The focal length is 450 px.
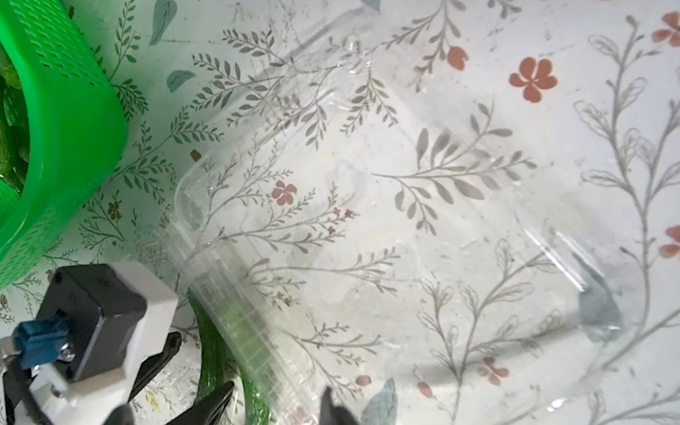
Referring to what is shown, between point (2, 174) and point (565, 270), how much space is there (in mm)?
369

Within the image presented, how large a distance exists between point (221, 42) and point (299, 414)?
0.212 meters

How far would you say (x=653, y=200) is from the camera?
0.692 feet

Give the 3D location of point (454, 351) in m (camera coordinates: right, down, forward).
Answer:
(0.051, 0.062, 0.244)

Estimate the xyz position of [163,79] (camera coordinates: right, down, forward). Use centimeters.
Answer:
(-11.6, -8.2, 27.6)

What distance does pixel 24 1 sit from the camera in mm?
234

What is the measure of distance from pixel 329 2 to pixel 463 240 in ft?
0.427

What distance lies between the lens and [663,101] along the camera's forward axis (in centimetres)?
20.5

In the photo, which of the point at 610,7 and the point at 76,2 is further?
the point at 76,2

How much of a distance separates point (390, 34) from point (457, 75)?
0.121 feet

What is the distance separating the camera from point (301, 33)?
0.244 metres

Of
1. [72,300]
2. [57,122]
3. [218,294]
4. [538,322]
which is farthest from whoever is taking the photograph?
[218,294]

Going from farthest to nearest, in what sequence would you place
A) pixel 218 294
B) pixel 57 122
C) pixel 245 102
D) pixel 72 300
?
pixel 218 294 → pixel 245 102 → pixel 57 122 → pixel 72 300

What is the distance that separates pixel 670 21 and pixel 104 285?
0.793 feet

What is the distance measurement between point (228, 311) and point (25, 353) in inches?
5.14

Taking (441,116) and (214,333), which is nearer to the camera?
(441,116)

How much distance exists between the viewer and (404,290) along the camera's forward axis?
0.812 ft

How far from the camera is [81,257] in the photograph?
32.4 cm

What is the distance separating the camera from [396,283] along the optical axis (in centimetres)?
24.8

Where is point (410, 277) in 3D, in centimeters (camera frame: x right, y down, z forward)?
(3.2, 2.9, 24.5)

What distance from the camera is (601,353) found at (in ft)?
0.739

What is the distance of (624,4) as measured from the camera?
20.3 cm

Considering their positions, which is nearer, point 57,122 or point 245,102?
point 57,122
